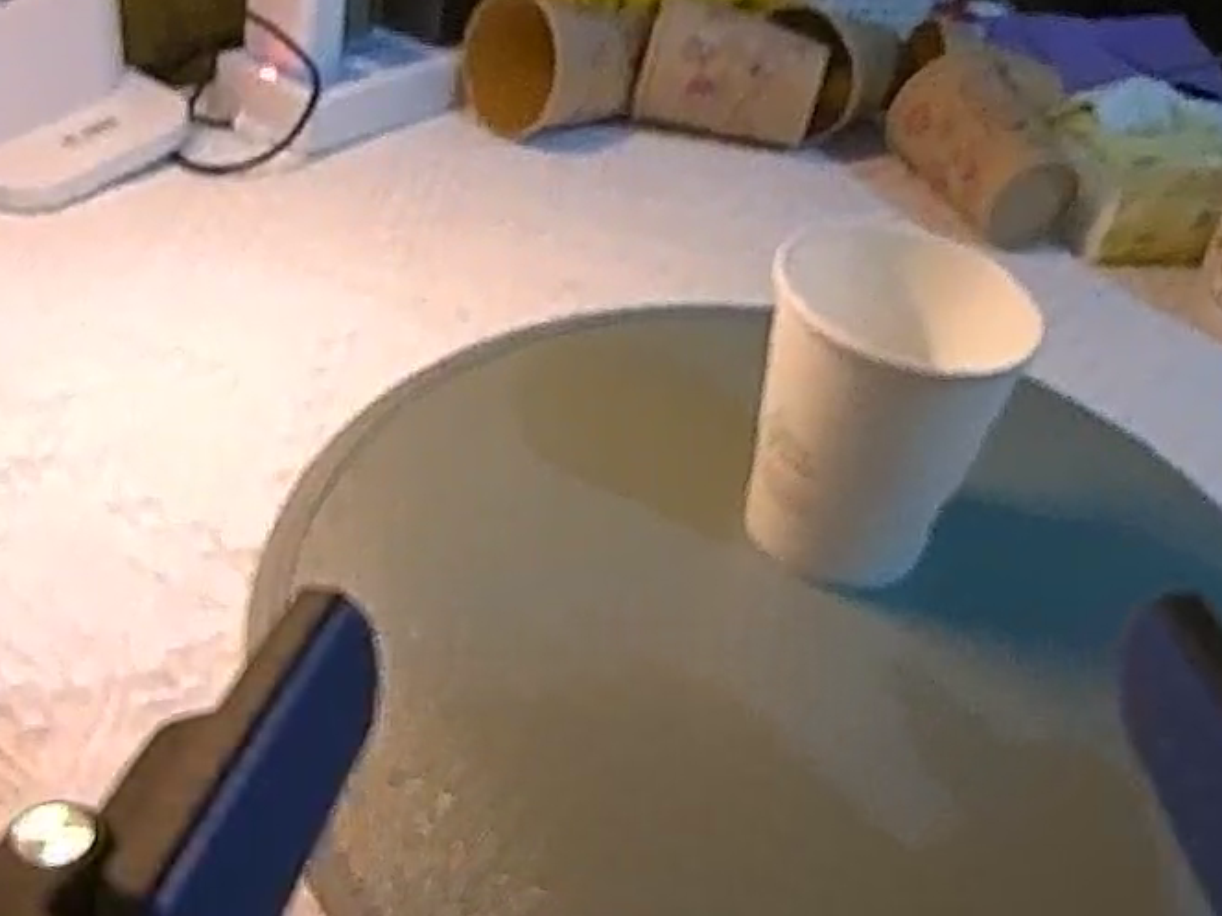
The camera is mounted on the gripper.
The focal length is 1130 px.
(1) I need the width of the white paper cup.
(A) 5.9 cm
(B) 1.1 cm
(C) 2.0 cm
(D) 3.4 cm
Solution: A
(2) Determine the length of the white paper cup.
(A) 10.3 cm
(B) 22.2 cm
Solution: A
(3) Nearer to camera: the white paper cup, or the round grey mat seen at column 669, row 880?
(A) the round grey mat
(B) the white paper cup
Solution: A
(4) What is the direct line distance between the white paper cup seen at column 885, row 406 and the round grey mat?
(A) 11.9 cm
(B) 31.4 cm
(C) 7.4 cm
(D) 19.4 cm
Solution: A
